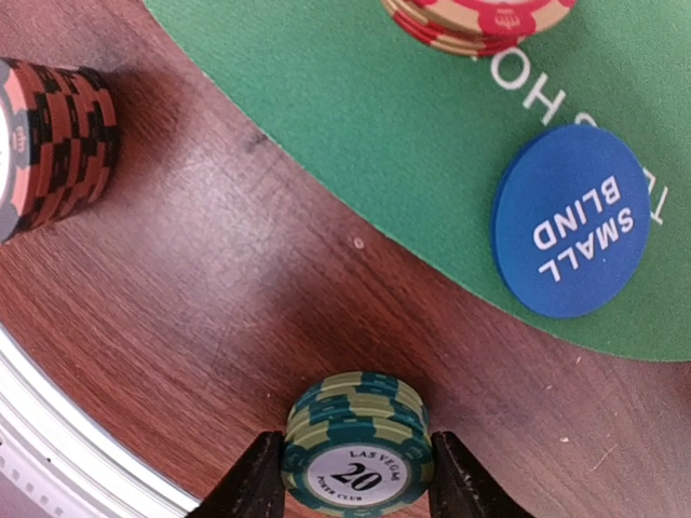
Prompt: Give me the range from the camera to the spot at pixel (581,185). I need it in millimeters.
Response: Approximately 73 millimeters

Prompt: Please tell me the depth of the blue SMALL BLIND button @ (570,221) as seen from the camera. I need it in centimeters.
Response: Approximately 7.5 centimeters

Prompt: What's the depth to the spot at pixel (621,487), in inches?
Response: Approximately 4.7 inches

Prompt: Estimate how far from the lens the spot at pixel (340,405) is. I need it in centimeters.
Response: Approximately 8.2 centimeters

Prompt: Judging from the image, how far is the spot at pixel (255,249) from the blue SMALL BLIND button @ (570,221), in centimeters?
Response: Approximately 7.5 centimeters

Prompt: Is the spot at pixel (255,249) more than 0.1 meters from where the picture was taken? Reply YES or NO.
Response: NO

